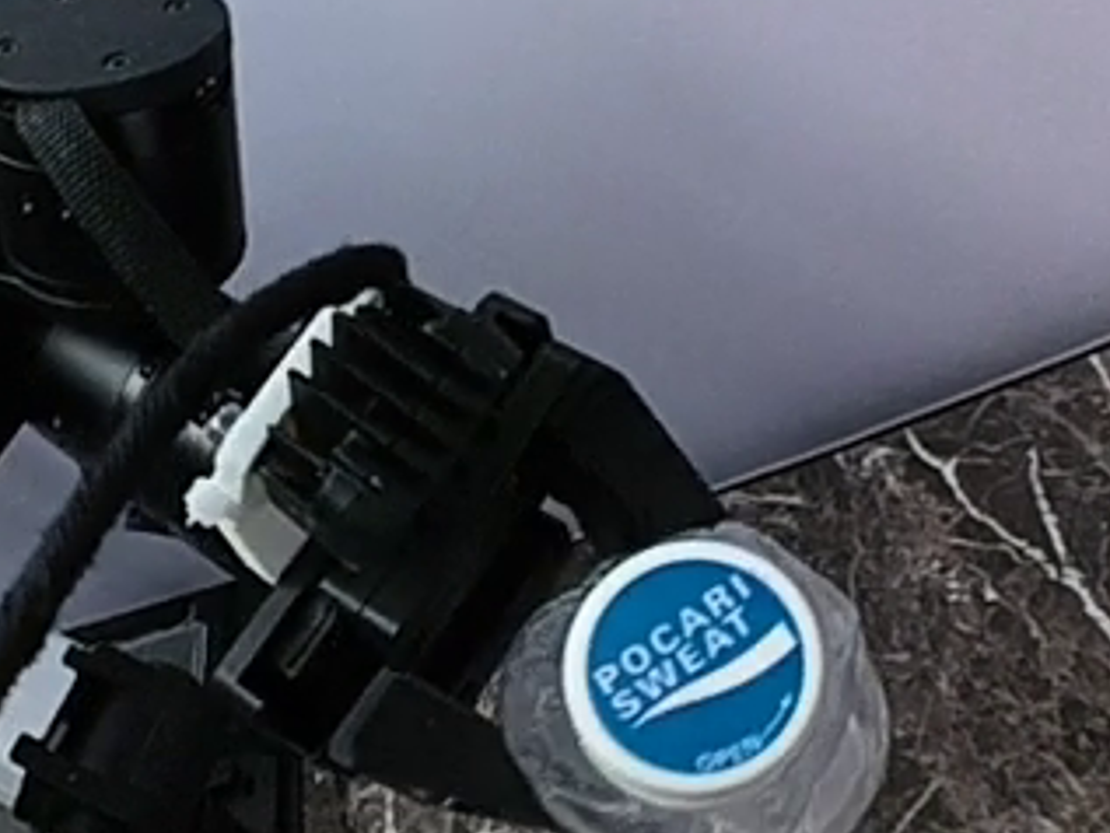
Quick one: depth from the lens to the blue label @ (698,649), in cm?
13.3 cm
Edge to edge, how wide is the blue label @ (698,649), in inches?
1.0 in
